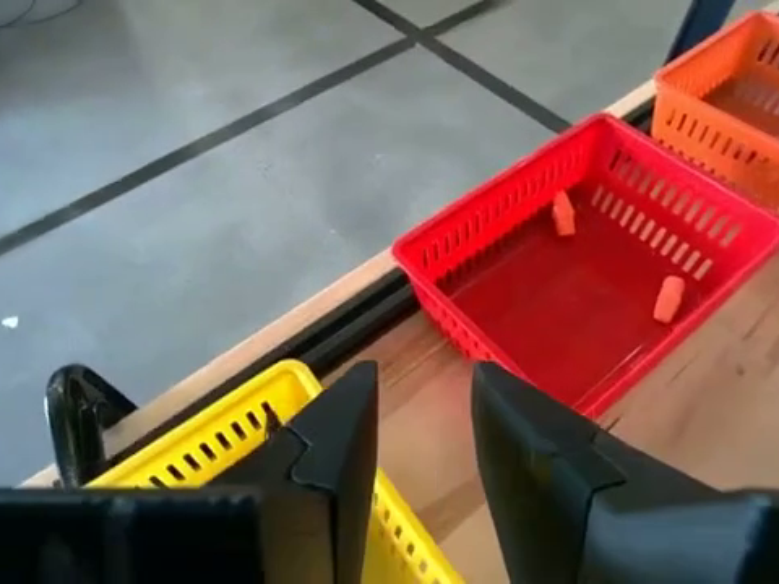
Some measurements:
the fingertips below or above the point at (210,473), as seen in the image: above
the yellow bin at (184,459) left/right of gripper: left
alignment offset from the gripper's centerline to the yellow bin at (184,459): left by 9.6 cm, down by 8.6 cm
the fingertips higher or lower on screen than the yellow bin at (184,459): higher
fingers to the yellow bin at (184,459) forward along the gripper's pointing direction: 8.9 cm
